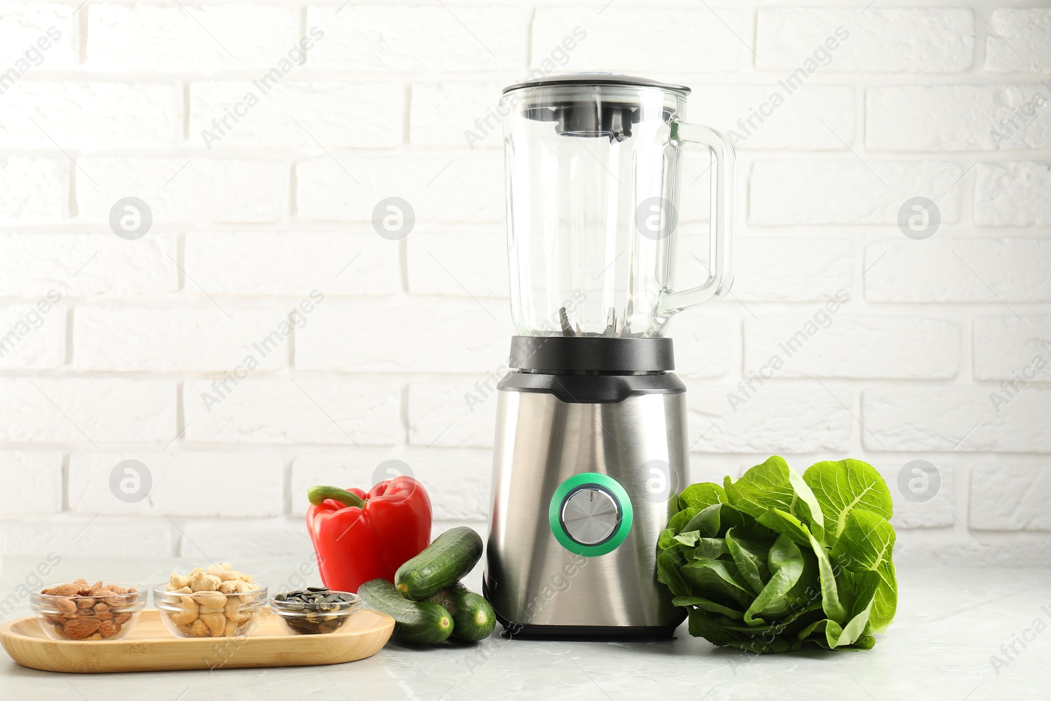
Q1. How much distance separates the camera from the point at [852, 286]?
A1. 1.294m

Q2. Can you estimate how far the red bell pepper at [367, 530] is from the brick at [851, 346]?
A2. 0.479m

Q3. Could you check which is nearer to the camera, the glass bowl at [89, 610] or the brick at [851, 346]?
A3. the glass bowl

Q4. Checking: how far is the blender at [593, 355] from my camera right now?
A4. 0.983m

